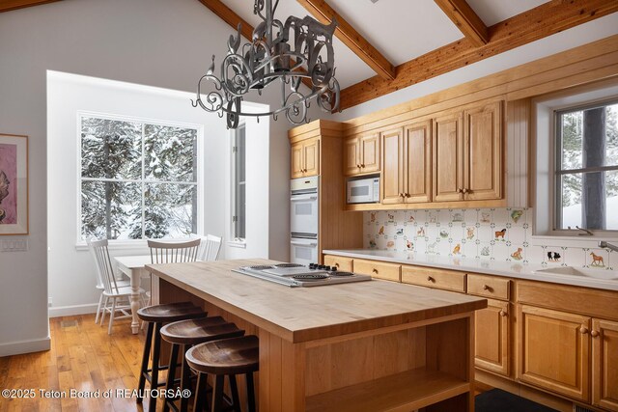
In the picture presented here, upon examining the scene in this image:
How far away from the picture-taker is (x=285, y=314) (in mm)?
1509

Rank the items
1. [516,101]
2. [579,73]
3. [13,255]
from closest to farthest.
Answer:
[579,73] < [516,101] < [13,255]

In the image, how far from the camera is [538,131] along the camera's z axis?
3.13 metres

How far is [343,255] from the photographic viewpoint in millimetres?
4242

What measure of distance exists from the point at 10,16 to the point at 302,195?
316cm

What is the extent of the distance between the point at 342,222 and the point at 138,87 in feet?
8.41

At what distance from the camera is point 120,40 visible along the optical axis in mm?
4133

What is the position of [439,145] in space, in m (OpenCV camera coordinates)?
(1.09, -0.51, 3.51)

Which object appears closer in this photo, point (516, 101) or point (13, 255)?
point (516, 101)

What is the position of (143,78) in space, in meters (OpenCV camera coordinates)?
(-1.66, -1.28, 4.23)

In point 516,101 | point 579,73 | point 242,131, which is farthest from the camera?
point 242,131

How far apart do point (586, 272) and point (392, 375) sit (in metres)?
1.75

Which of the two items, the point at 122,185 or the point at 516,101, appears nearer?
the point at 516,101

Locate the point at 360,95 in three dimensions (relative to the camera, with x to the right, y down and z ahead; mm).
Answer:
(600, -1289, 4902)

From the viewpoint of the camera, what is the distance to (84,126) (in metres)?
5.34

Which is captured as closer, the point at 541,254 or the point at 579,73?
the point at 579,73

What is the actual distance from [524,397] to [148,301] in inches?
155

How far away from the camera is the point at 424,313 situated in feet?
5.14

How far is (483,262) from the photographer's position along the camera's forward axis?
3.26 metres

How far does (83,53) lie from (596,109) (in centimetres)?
432

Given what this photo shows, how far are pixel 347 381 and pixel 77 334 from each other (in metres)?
3.62

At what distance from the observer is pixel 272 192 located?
16.4 feet

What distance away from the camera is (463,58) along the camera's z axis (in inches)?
145
